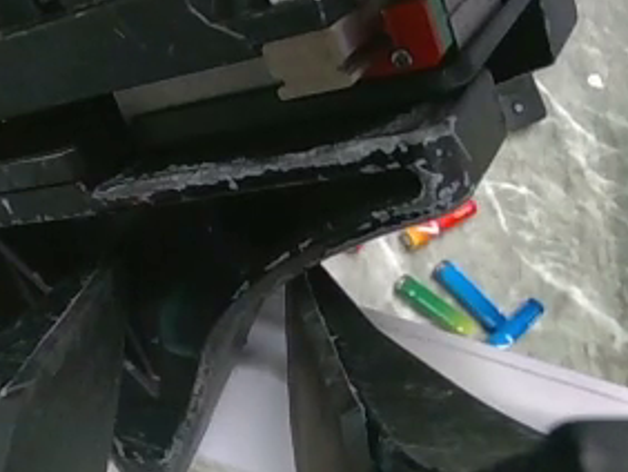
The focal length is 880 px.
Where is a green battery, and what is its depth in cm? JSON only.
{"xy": [415, 295], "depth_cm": 42.7}
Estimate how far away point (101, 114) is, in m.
0.12
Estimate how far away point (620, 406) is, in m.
0.14
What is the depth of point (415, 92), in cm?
9.9
